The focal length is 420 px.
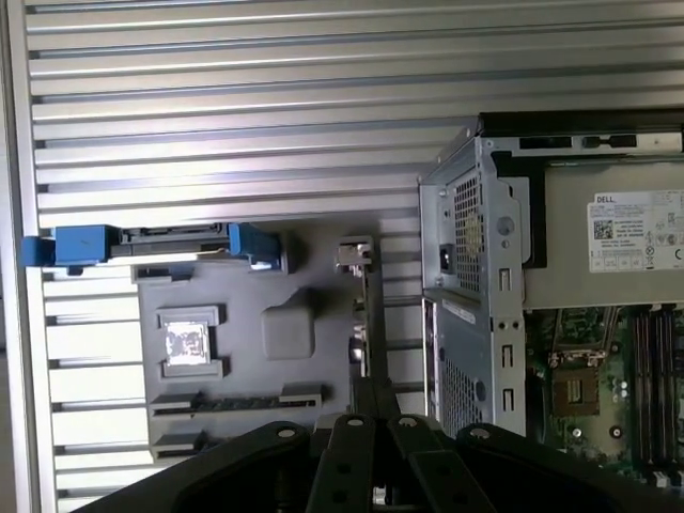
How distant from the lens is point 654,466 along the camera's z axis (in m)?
0.363

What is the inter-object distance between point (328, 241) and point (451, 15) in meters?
0.230

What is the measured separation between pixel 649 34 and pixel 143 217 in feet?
1.575

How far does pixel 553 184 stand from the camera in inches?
8.78

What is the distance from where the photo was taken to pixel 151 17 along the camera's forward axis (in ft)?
1.234

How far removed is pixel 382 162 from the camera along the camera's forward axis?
1.237ft

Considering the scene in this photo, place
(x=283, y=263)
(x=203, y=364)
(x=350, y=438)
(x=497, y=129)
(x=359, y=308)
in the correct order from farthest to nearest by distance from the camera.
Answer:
(x=203, y=364) > (x=283, y=263) > (x=359, y=308) > (x=497, y=129) > (x=350, y=438)

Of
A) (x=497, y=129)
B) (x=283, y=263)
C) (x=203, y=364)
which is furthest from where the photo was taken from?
(x=203, y=364)

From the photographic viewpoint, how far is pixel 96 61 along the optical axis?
37.7 cm

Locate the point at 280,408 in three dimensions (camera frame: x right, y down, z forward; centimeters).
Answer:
(-5.3, 12.6, 35.9)

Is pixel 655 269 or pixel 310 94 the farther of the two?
pixel 310 94

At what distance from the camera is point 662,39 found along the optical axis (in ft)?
1.221

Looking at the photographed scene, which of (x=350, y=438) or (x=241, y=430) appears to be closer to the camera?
(x=350, y=438)

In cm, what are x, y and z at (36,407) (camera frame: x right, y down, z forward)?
(-27.9, 13.4, 38.0)

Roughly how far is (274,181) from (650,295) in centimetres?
28.8

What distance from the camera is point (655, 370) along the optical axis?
36.5 centimetres

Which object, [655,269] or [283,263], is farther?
[283,263]

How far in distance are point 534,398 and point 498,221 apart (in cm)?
9.9

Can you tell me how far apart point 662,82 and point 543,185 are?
0.274m

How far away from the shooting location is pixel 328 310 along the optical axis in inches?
14.67

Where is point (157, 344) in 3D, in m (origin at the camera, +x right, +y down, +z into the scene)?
(-0.163, 0.074, 0.370)

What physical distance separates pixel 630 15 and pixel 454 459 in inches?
17.65

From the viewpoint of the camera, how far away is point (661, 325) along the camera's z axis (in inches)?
14.26
